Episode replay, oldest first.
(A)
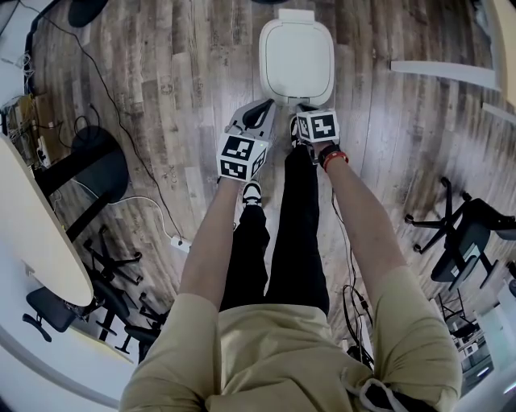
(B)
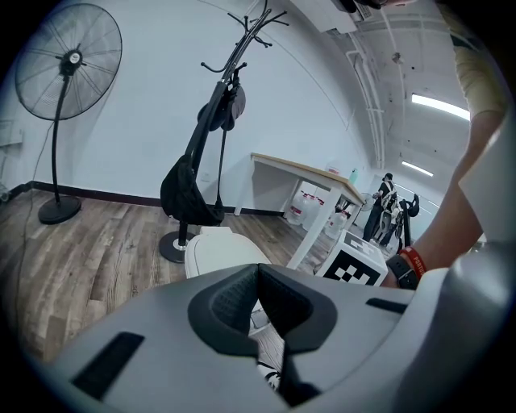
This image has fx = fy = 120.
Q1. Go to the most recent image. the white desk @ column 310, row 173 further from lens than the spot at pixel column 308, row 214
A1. no

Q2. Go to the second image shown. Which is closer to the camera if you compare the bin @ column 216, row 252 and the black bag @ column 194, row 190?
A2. Pretty sure it's the bin.

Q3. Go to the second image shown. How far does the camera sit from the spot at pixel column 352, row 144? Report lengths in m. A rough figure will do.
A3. Approximately 2.5 metres.

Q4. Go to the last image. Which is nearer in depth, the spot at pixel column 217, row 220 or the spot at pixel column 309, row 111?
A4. The spot at pixel column 217, row 220 is closer to the camera.

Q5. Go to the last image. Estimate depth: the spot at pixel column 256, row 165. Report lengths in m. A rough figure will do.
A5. Somewhere near 1.4 metres.

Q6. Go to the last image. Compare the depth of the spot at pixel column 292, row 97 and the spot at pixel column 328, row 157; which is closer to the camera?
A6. I'd say the spot at pixel column 292, row 97.

